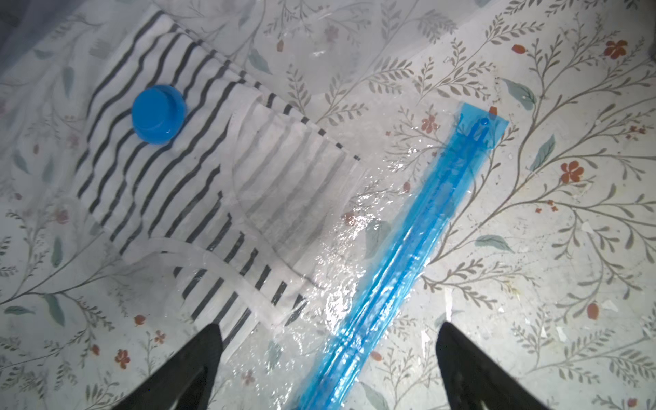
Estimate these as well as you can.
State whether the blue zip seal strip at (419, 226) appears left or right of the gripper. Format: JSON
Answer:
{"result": "right"}
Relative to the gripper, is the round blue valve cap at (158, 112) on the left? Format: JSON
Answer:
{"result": true}
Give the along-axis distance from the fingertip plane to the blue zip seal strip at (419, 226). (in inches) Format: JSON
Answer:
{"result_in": 3.7}
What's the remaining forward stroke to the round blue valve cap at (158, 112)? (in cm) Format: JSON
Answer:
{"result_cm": 15.5}
